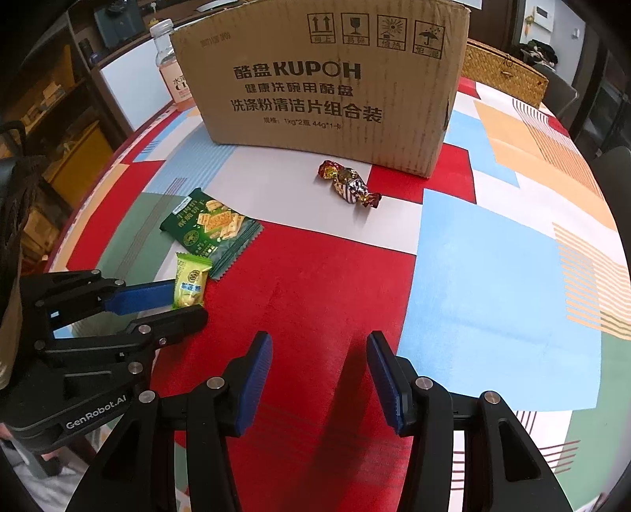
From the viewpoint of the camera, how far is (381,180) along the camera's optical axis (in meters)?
0.19

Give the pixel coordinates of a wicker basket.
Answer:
(505, 75)

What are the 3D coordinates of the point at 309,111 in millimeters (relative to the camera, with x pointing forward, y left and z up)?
(162, 7, 126)

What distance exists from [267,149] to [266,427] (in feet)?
0.78

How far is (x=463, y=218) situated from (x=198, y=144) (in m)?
0.30

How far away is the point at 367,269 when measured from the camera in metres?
0.15

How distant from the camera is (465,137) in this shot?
0.21m

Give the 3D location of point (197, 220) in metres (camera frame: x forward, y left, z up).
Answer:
(0.175, 0.097, 0.041)

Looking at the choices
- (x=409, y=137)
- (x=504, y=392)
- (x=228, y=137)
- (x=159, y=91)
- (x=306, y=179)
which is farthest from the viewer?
(x=159, y=91)

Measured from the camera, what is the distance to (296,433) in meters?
0.12

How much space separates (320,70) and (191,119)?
0.29 m

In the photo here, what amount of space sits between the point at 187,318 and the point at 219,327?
2.4 cm

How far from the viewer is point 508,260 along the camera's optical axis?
146 mm

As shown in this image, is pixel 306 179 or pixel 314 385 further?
pixel 306 179

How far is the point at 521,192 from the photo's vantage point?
174mm

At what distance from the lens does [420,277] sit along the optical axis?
148 mm

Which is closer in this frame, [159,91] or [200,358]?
[200,358]

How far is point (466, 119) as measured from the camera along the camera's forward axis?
23.2 centimetres
